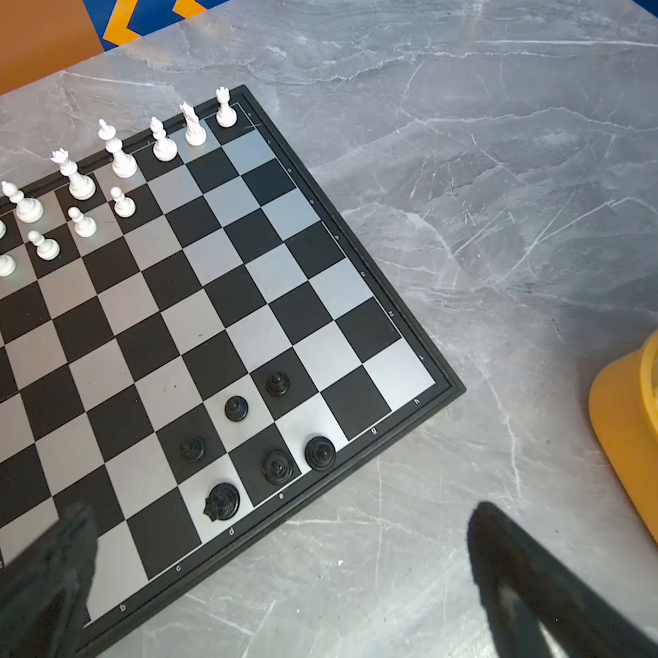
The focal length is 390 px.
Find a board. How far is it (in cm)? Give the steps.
Position in the image: (78, 355)
Endpoints: (36, 223), (259, 535)
Apparent size = √((259 − 36)² + (535 − 223)²) = 384 px
Real size ≈ 28.1 cm
Distance from the camera = focal length × real size ÷ apparent size = 390 × 28.1 ÷ 384 = 28.5 cm
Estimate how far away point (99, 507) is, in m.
0.243
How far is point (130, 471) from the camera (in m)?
0.250
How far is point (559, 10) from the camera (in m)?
0.430
